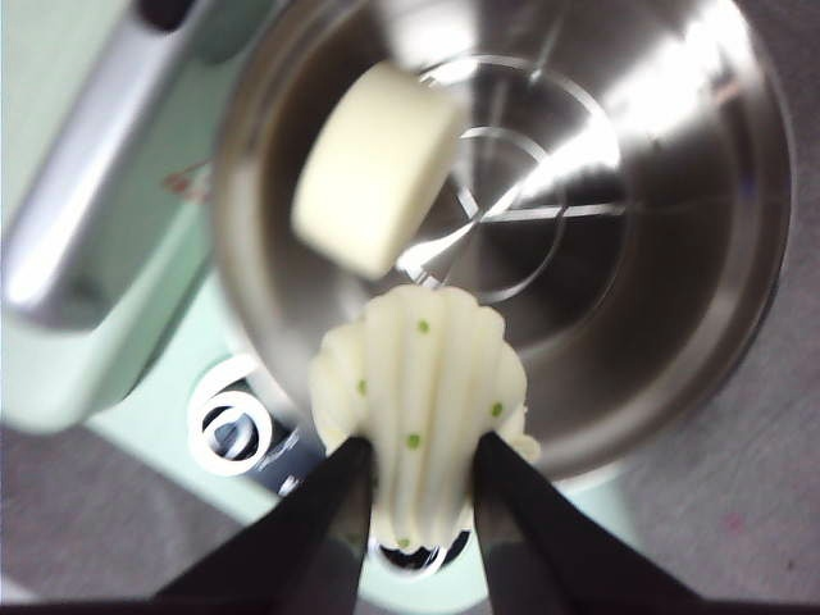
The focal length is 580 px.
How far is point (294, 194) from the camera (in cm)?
17.0
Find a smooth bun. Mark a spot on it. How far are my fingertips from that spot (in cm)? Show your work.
Where the fingertips would meet: pixel (424, 444), depth ≈ 12.3 cm
Smooth bun: pixel (378, 168), depth ≈ 16.5 cm
Forward = object depth - fingertip depth = 16.5 - 12.3 = 4.2 cm
Right of the fingertips ≈ -1.3 cm
Down from the fingertips ≈ -6.9 cm
Straight-line distance = √(forward² + right² + down²) = √(4.2² + (-1.3)² + (-6.9)²) = 8.2 cm
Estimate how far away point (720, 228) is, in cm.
16.2
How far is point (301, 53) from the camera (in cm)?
15.0
